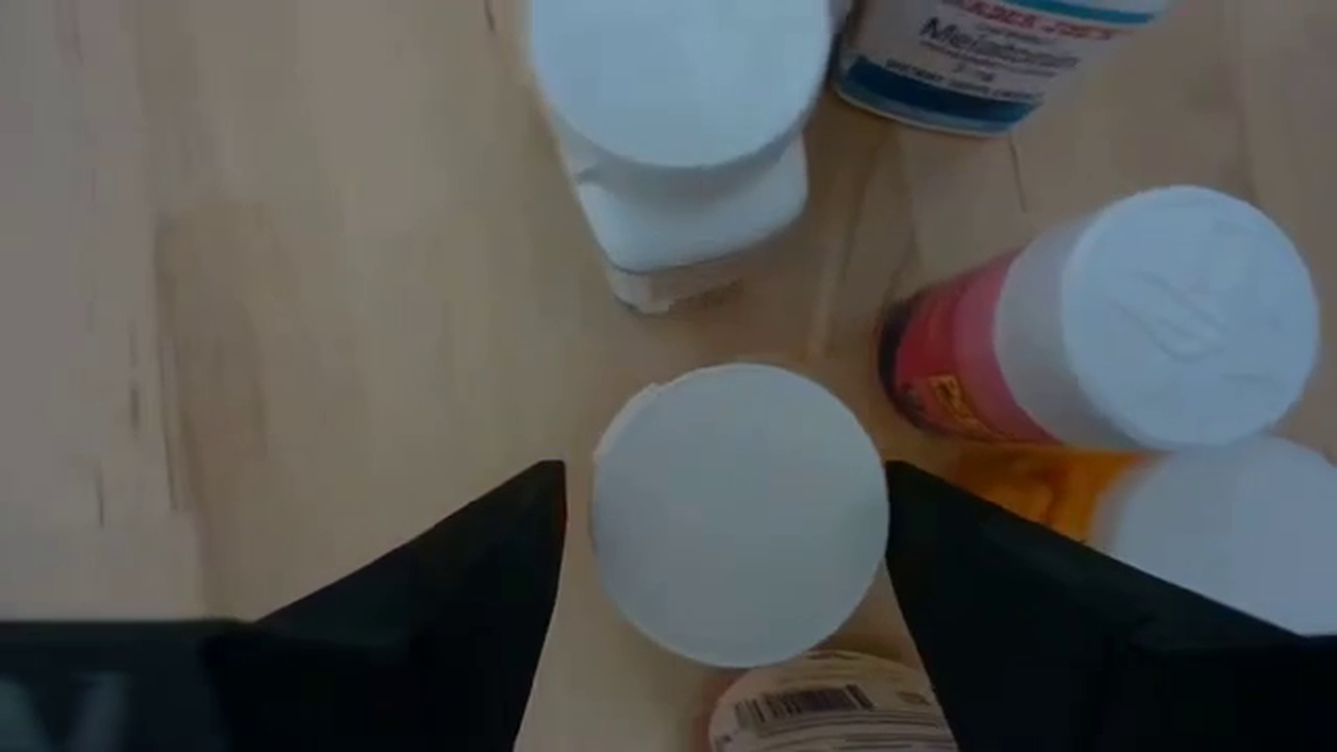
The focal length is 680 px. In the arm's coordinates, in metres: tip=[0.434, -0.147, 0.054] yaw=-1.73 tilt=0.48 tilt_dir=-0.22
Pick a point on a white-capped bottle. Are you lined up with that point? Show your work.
White-capped bottle: pixel (736, 508)
Where the gripper would land: (735, 500)
Error right in the image ≈ -0.001 m
Error up in the image ≈ -0.001 m
Image right, in the arm's axes = (cos(yaw), sin(yaw)) = (cos(-1.73), sin(-1.73)) = (-0.159, -0.987)
Image up, in the arm's axes = (-sin(yaw), cos(yaw)) = (0.987, -0.159)
Move = error right · image right + error up · image up = -0.001 · (-0.159, -0.987) + (-0.001) · (0.987, -0.159) = (-0.001, 0.001) m
Goal = tip + move = (0.434, -0.147) + (-0.001, 0.001) = (0.433, -0.146) m
Length of the move = √((-0.001)² + 0.001²) = 0.001 m
Lined up (within 0.02 m)? 0.001 < 0.02, so yes
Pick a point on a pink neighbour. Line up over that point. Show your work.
Pink neighbour: pixel (1087, 337)
Where the gripper would land: (735, 500)
Error right in the image ≈ 0.047 m
Error up in the image ≈ 0.023 m
Image right, in the arm's axes = (cos(yaw), sin(yaw)) = (cos(-1.73), sin(-1.73)) = (-0.159, -0.987)
Image up, in the arm's axes = (-sin(yaw), cos(yaw)) = (0.987, -0.159)
Move = error right · image right + error up · image up = 0.047 · (-0.159, -0.987) + 0.023 · (0.987, -0.159) = (0.015, -0.050) m
Goal = tip + move = (0.434, -0.147) + (0.015, -0.050) = (0.449, -0.197) m
Length of the move = √(0.015² + (-0.050)²) = 0.052 m
Lined up before moving (within 0.02 m)? 0.052 ≥ 0.02, so no
